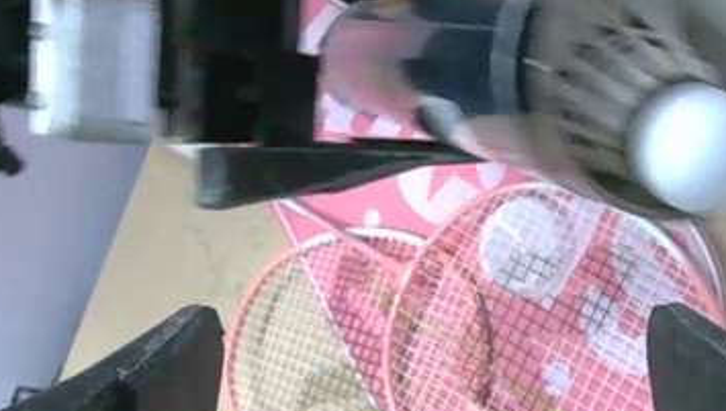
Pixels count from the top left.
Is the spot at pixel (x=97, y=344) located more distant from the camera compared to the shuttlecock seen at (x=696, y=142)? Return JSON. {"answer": true}
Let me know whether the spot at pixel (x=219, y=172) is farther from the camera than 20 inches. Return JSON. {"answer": false}
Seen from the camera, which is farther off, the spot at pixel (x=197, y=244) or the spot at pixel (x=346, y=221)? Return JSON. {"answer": "spot at pixel (x=197, y=244)"}
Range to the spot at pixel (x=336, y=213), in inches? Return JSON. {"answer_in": 27.0}
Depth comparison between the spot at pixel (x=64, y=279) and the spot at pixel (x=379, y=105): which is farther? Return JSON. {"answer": "spot at pixel (x=64, y=279)"}
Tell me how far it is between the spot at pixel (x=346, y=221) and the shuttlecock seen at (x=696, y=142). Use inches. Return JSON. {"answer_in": 20.1}
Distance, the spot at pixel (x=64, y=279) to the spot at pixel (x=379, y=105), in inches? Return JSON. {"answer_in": 28.4}
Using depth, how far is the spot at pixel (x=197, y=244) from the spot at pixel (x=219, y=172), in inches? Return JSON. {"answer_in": 20.6}
